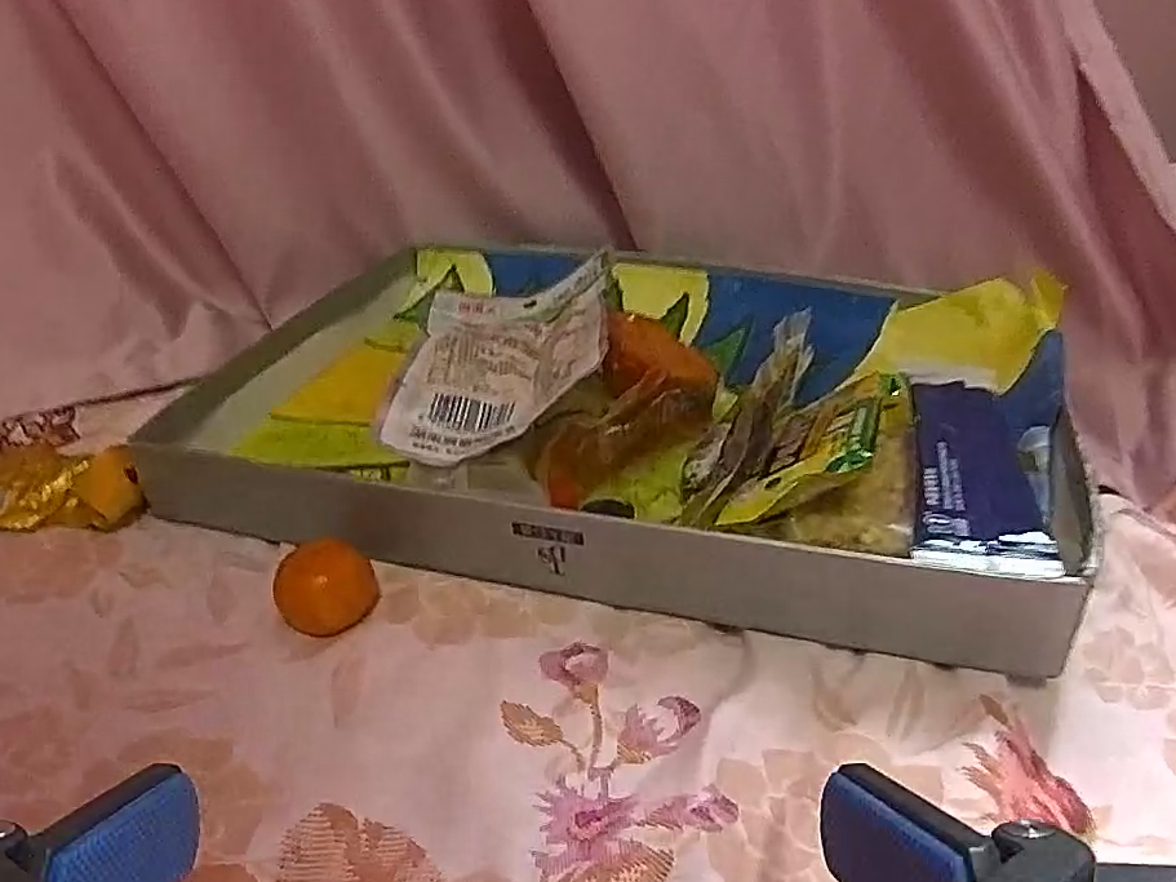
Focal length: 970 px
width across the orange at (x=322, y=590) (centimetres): 3
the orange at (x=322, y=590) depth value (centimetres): 31
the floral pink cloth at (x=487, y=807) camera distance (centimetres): 25
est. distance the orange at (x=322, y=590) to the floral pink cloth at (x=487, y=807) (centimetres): 10
